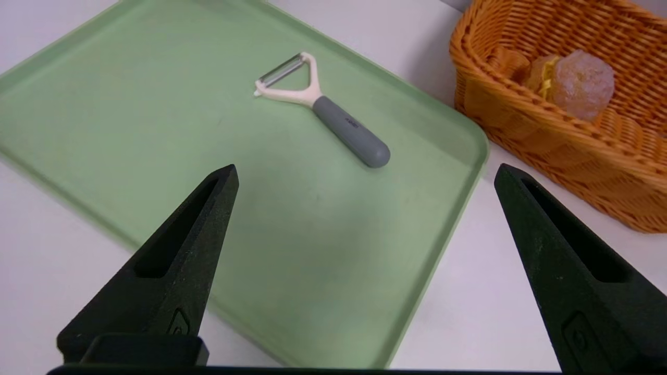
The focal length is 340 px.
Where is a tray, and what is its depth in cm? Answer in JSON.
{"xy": [133, 113], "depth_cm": 29.2}
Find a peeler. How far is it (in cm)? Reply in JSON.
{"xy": [357, 137], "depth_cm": 29.1}
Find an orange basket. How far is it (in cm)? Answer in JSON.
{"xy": [601, 157], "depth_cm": 24.6}
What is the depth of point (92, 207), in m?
0.254
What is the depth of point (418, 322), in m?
0.254
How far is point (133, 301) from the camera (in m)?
0.066
